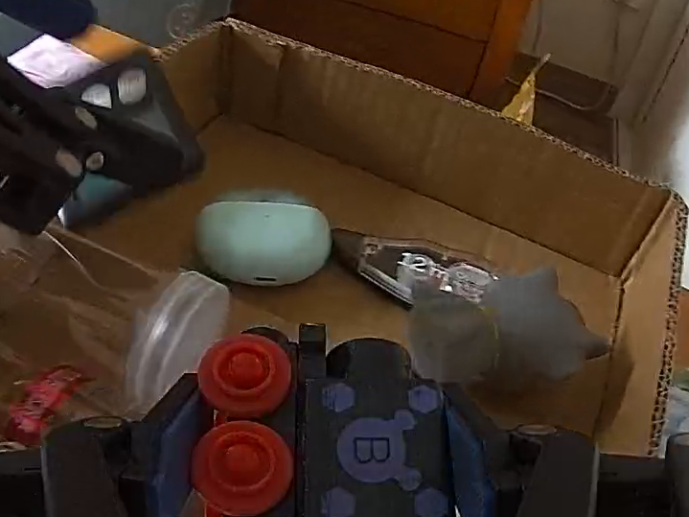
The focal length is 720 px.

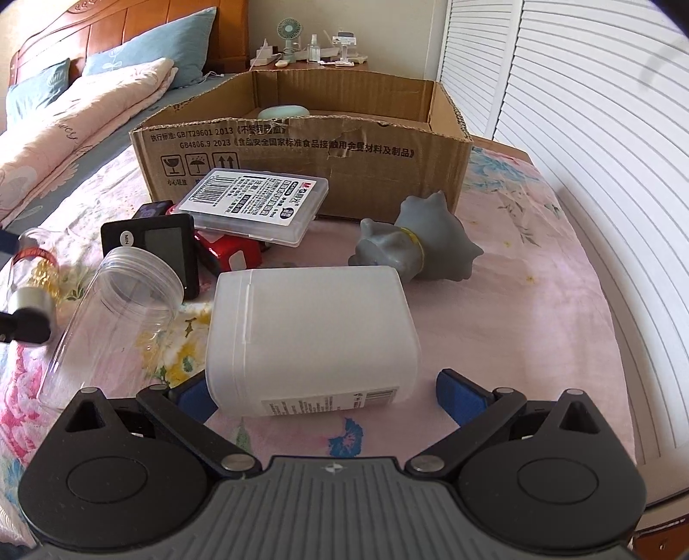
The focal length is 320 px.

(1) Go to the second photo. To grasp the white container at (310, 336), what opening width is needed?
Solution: 82 mm
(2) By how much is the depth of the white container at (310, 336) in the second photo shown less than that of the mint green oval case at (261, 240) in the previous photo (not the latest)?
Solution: 183 mm
